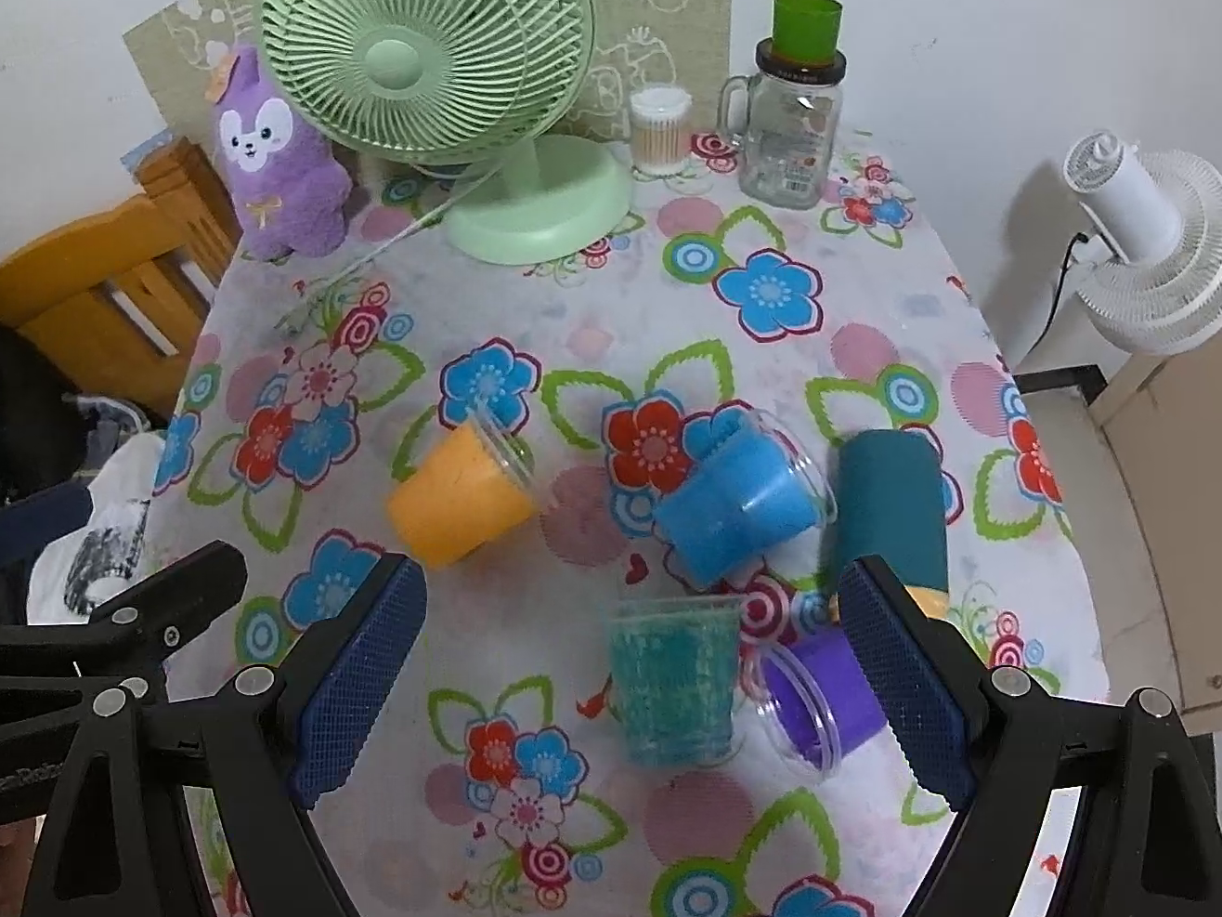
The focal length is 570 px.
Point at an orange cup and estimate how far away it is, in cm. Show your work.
Pixel: (467, 493)
Edge pixels: (432, 450), (486, 542)
Span in the image = √((486 − 432)² + (542 − 450)²) = 107 px
Real span ≈ 5.9 cm
Depth = focal length × real span / span in the image = 570 × 5.9 / 107 = 31.4 cm
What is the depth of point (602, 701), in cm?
28.5
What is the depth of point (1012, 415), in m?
0.357
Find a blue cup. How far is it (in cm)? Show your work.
Pixel: (756, 493)
Edge pixels: (666, 537), (807, 456)
Span in the image = √((807 − 666)² + (537 − 456)²) = 163 px
Real span ≈ 8.2 cm
Depth = focal length × real span / span in the image = 570 × 8.2 / 163 = 28.7 cm
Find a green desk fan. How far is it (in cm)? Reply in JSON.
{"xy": [426, 11], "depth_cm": 23.2}
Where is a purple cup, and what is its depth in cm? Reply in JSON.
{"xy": [812, 695], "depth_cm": 21.4}
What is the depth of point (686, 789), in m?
0.256
